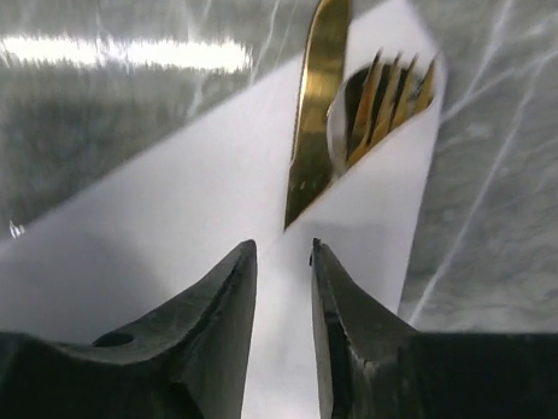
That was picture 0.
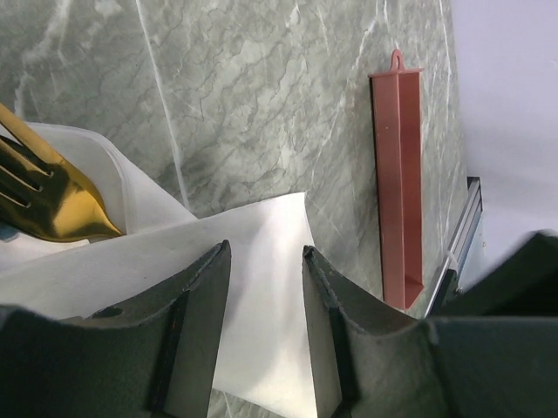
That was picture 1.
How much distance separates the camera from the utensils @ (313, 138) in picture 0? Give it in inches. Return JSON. {"answer_in": 7.0}
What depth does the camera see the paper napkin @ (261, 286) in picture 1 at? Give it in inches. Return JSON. {"answer_in": 6.7}
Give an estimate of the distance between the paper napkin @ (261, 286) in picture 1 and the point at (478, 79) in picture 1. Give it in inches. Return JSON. {"answer_in": 18.4}
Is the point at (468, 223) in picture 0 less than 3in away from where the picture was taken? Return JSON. {"answer": false}
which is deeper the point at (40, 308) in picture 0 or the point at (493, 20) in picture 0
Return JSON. {"answer": "point at (40, 308) in picture 0"}
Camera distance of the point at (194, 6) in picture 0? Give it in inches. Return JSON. {"answer_in": 6.7}
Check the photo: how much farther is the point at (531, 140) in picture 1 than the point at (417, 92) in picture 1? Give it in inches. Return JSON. {"answer_in": 8.4}
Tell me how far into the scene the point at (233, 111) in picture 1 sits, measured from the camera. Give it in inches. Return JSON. {"answer_in": 6.4}
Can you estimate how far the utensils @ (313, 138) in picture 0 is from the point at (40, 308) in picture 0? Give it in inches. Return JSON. {"answer_in": 5.4}
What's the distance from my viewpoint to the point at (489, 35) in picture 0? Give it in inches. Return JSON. {"answer_in": 6.5}
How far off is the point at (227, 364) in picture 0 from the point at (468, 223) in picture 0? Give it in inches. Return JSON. {"answer_in": 4.7}
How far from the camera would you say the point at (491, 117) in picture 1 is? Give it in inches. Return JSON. {"answer_in": 19.4}
